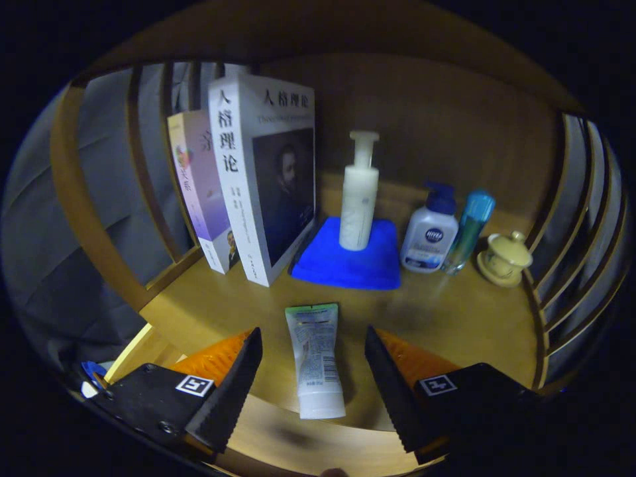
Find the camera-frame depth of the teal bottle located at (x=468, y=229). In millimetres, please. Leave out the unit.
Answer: 215
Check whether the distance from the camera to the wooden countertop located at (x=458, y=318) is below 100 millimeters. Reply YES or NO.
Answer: NO
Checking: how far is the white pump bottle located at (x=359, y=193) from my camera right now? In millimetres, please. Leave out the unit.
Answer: 243
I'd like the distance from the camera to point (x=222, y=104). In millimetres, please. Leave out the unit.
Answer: 134
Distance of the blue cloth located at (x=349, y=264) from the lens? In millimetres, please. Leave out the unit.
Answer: 260
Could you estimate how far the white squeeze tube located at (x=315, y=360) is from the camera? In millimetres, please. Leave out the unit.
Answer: 151
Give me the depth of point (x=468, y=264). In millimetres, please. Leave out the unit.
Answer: 277
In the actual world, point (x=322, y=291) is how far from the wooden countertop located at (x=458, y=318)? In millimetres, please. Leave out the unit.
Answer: 172
